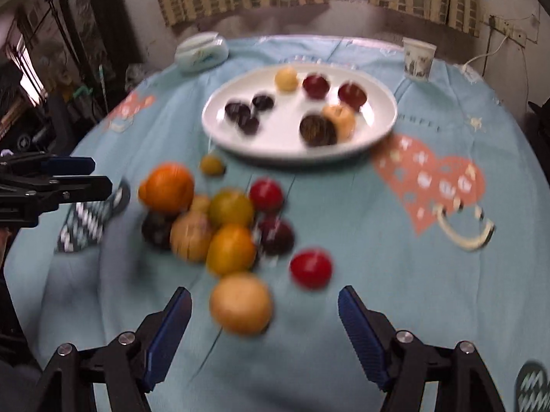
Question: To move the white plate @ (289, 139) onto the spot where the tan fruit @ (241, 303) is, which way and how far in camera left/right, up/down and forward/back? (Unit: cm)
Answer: Left by 4.3 cm / down by 15.4 cm / back by 11.3 cm

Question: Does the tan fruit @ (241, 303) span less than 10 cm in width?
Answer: Yep

